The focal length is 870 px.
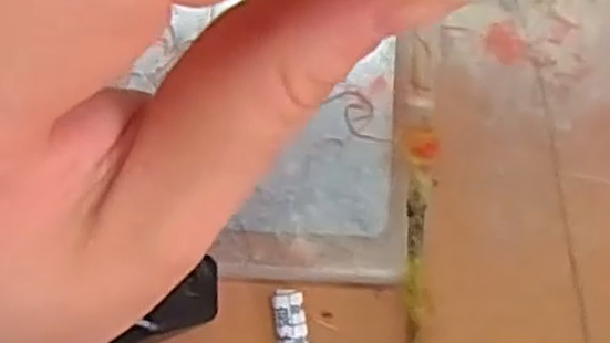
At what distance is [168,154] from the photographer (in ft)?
0.391

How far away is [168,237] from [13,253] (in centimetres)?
2.2

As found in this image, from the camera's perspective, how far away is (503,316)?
0.255 meters

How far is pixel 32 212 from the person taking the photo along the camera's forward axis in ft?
0.352

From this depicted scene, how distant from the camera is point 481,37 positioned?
0.817ft

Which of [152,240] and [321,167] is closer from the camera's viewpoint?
[152,240]

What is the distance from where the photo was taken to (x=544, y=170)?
253mm

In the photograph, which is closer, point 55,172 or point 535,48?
point 55,172

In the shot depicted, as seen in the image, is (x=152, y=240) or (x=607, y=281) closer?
(x=152, y=240)

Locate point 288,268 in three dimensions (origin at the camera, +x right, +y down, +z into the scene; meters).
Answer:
(-0.005, 0.028, 0.253)

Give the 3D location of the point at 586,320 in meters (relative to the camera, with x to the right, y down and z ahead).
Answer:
(0.083, 0.044, 0.256)

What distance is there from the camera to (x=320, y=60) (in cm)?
11.2

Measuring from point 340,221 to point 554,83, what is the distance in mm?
74

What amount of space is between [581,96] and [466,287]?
0.065m

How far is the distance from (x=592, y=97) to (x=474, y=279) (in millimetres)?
63

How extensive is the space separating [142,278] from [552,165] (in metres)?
0.162

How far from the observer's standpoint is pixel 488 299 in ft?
0.835

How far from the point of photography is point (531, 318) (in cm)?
25.6

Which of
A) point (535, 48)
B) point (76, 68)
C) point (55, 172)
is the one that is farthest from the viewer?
point (535, 48)

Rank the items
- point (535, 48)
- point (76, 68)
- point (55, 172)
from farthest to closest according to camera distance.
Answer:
point (535, 48)
point (55, 172)
point (76, 68)

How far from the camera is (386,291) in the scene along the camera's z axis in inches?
10.00

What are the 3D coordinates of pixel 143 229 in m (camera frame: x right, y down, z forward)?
(-0.023, 0.008, 0.121)

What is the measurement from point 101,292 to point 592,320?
17.8 centimetres
